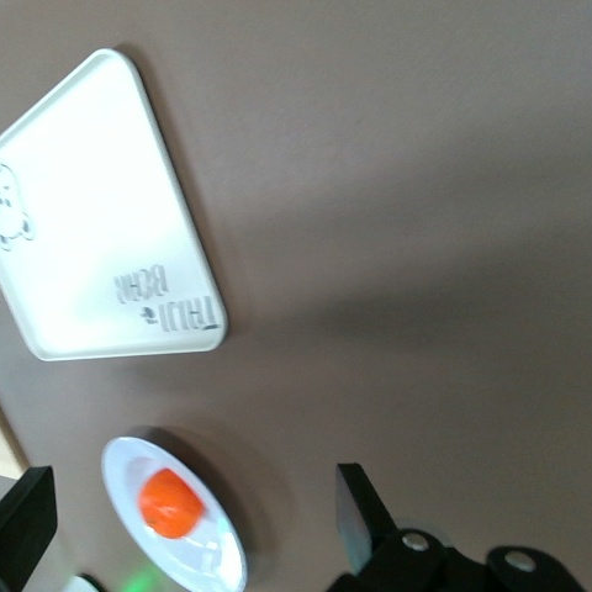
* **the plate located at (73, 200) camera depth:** 49.0 cm.
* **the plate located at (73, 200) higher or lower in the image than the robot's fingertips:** Higher.
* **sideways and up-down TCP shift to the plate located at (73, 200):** Left 14.5 cm, up 12.1 cm.
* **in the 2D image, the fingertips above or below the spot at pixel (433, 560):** Above.
